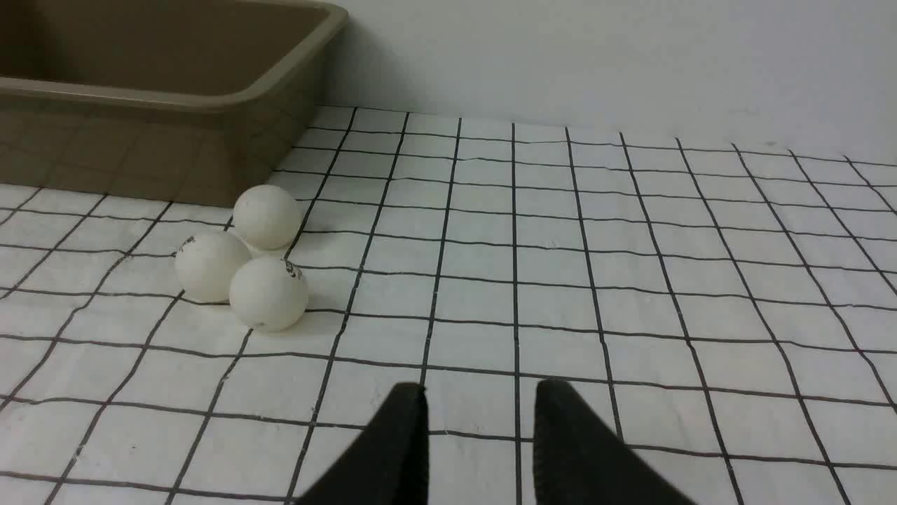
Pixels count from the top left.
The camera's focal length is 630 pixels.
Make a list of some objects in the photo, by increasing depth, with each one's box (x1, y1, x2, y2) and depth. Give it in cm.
1. white ball: [230, 256, 309, 332], 32.4 cm
2. white ball: [174, 231, 252, 302], 34.0 cm
3. brown plastic bin: [0, 0, 347, 206], 36.9 cm
4. white ball: [233, 184, 303, 250], 38.2 cm

